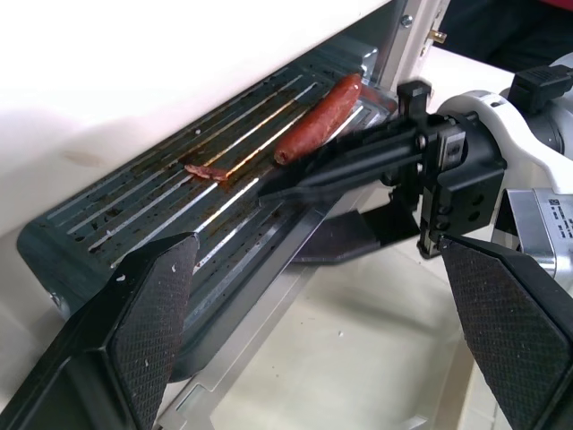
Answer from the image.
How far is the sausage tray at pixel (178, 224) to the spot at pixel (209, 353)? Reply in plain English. It comes to 0.069 m.
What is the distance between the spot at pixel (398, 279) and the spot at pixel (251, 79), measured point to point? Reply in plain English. Somewhere around 0.223 m.
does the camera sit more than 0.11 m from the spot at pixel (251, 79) No
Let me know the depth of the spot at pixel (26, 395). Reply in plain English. Estimated at 0.052 m.
